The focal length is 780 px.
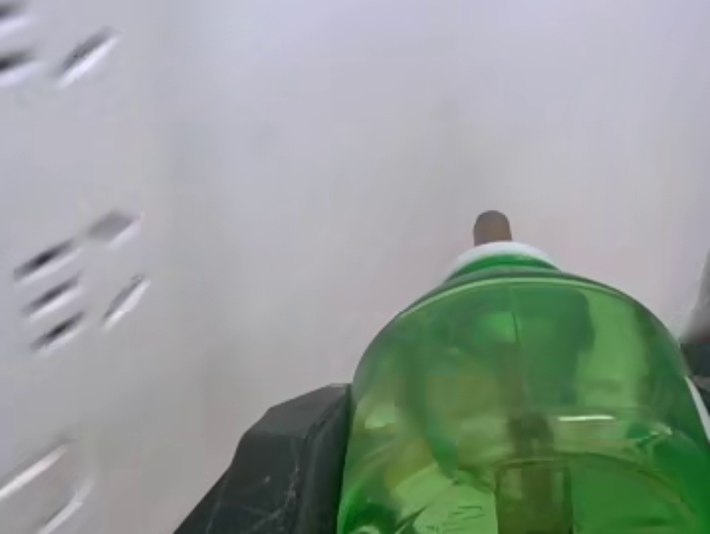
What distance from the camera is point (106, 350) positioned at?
6.52 inches

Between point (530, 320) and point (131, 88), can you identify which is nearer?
point (530, 320)

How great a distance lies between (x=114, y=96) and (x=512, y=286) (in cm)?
9.5

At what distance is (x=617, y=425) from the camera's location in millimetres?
71

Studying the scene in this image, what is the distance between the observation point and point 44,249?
146mm

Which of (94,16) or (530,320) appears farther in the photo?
(94,16)

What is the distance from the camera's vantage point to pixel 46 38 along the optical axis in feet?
0.45

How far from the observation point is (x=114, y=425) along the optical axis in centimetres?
17.4

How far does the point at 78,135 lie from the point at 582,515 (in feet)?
0.37

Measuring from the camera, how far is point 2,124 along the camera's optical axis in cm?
13.5

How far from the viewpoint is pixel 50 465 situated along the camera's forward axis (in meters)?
0.16

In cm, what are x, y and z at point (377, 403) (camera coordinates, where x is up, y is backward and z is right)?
(-1.5, -8.5, 0.2)

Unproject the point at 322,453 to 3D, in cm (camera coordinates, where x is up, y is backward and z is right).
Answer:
(-1.9, -8.1, -0.3)

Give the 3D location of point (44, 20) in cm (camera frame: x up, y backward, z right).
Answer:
(3.9, -13.7, -4.9)

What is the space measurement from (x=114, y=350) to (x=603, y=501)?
119 millimetres

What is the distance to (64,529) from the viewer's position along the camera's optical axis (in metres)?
0.17

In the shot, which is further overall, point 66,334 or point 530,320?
point 66,334

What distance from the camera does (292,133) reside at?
0.22m
